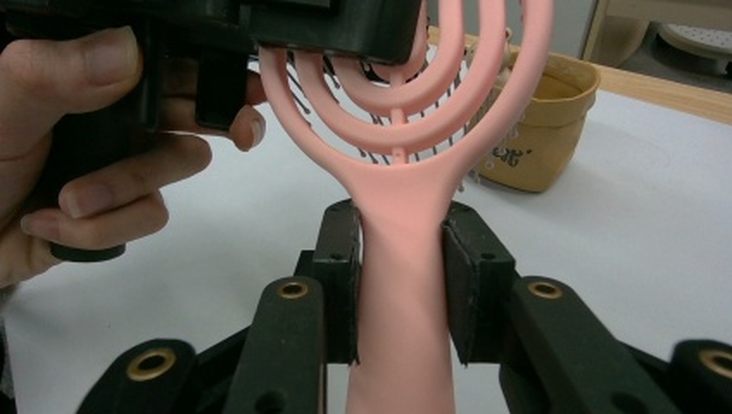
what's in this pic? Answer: Two black jaws hold a pink vented hairbrush by its handle, while a hand on the left holds a black device near the brush head and a yellowish-brown pot sits behind on a white surface.
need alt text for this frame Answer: A pink hairbrush held upright between black gripper jaws over a white table, with a hand at left and a yellowish pot behind.
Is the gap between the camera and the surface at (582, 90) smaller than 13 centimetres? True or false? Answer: False
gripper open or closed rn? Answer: It's closed on a handle, with the jaws kept apart by the handle between them.
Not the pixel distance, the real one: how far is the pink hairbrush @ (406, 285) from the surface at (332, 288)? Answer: Going straight from the pink hairbrush @ (406, 285) to the surface at (332, 288) covers 2.1 centimetres.
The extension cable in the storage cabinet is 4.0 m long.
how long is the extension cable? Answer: The extension cable is 4.0 m long.
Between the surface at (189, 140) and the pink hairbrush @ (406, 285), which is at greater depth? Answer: Of the surface at (189, 140) and the pink hairbrush @ (406, 285), the one sitting further away is the surface at (189, 140).
